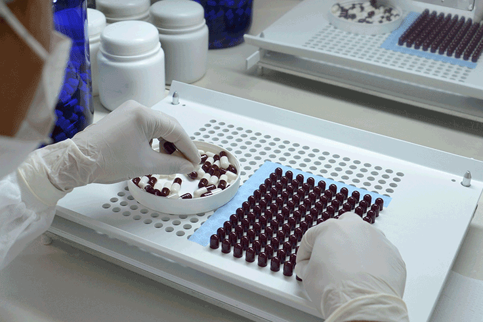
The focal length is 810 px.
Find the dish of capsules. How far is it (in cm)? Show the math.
Pixel: (191, 184)
Edges: (135, 199), (239, 170)
Size in pixels = √((239 - 135)² + (199 - 170)²) = 108 px
True size ≈ 9.9 cm
Distance = focal length × true size / size in pixels = 810 × 9.9 / 108 = 74.2 cm
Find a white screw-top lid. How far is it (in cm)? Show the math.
Pixel: (129, 38)
Edges: (100, 40), (159, 35)
Size in pixels = √((159 - 100)² + (40 - 35)²) = 59 px
True size ≈ 6.6 cm
Distance = focal length × true size / size in pixels = 810 × 6.6 / 59 = 90.6 cm
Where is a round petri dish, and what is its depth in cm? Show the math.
Pixel: (189, 188)
Edges: (139, 202), (239, 174)
Size in pixels = √((239 - 139)² + (202 - 174)²) = 104 px
True size ≈ 9.3 cm
Distance = focal length × true size / size in pixels = 810 × 9.3 / 104 = 72.4 cm
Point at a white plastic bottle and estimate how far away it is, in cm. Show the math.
Pixel: (130, 64)
Edges: (130, 21), (130, 99)
Size in pixels = 99 - 21 = 78 px
True size ≈ 8.9 cm
Distance = focal length × true size / size in pixels = 810 × 8.9 / 78 = 92.4 cm
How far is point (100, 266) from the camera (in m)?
0.718
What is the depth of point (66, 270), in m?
0.711
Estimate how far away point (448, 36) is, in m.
1.045
